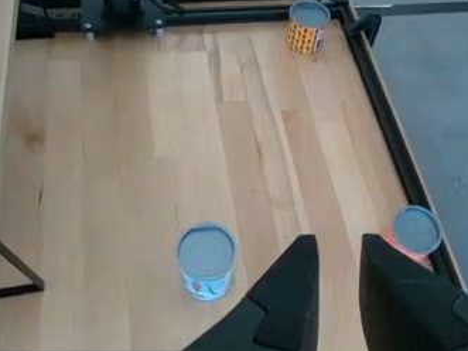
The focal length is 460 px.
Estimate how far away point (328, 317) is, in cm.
55.3
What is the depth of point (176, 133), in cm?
65.4
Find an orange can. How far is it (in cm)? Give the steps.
Location: (310, 13)
Edge pixels: (306, 53), (310, 1)
Size in the image = √((310 − 306)² + (53 − 1)²) = 52 px
Physical size ≈ 8.3 cm
Distance from the camera = focal length × physical size ÷ size in the image = 460 × 8.3 ÷ 52 = 73.4 cm
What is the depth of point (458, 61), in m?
2.070
